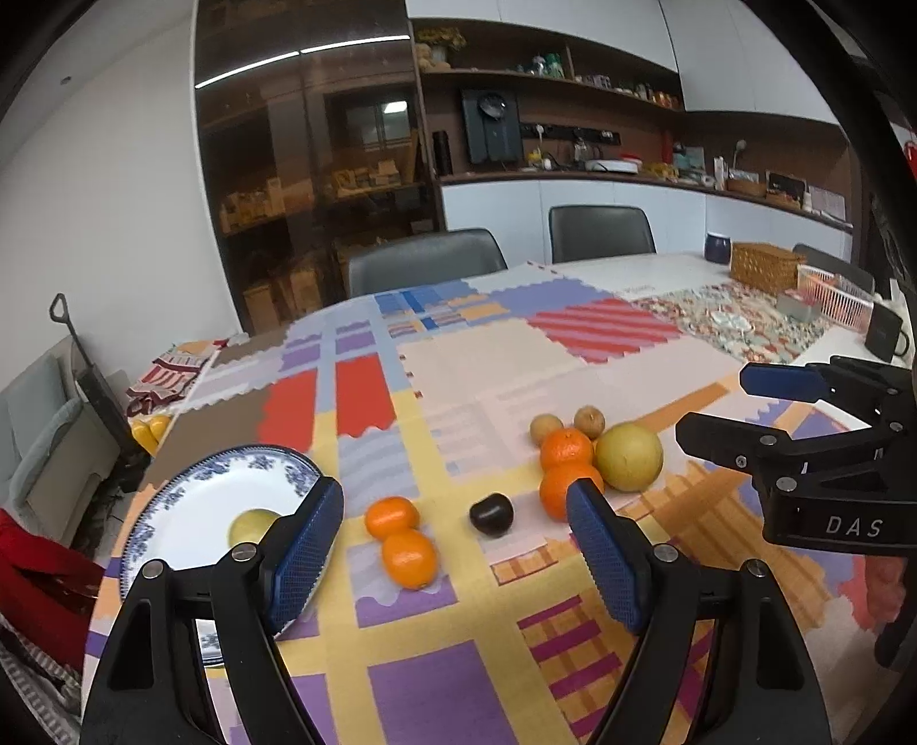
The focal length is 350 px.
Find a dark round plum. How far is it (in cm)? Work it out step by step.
Pixel: (492, 516)
Endpoints: (475, 527), (512, 505)
Span in the image = sqrt((512 - 475)^2 + (527 - 505)^2) = 43 px
Real span: about 2.7 cm
Depth = focal length * real span / span in the image = 350 * 2.7 / 43 = 22.0 cm
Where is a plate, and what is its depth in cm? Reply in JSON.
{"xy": [183, 526], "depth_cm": 22.4}
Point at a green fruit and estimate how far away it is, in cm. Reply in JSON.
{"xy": [629, 451], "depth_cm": 20.7}
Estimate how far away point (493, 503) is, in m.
0.210
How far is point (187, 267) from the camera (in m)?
1.202
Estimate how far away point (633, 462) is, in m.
0.204
